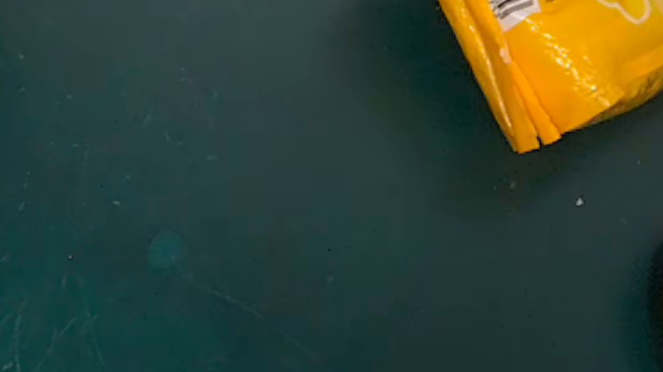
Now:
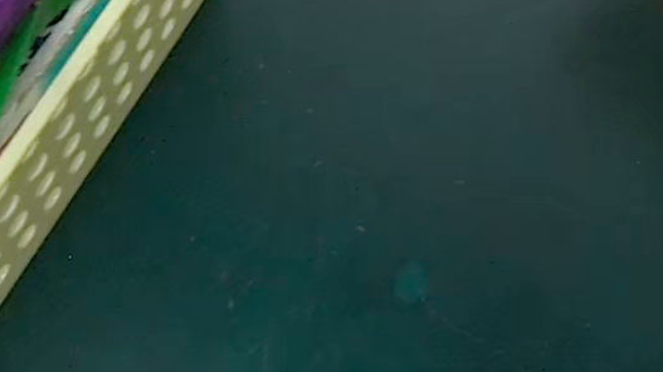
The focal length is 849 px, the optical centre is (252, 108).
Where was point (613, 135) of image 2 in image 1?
[353, 112]
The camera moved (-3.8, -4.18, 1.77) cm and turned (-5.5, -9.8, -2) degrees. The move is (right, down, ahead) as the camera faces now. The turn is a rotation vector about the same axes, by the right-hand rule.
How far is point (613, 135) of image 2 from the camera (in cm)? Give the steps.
Match in image 1: (353, 112)
Lens distortion: small
With the camera's turn undone = (353, 112) rotated by (5.5, 9.8, 2) degrees = (507, 35)
Disparity in x = 507 - 613 = -106 px
Pixels from centre = 507 - 252 = 255 px
Depth = (focal length × move right - pixels from centre × move ahead) / disparity = (849 × (-3.8) - 255 × 1.77) / (-106) = (-3226.2 - 451.35) / (-106) = -3677.55 / (-106) = 34.7 cm
